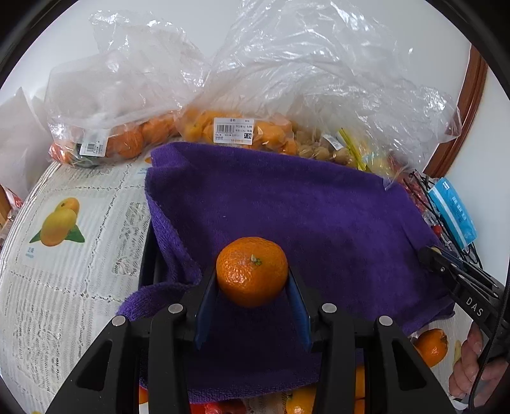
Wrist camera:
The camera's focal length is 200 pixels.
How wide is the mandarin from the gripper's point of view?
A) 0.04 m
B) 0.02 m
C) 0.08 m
A) 0.04 m
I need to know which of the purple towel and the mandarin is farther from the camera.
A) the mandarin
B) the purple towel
B) the purple towel
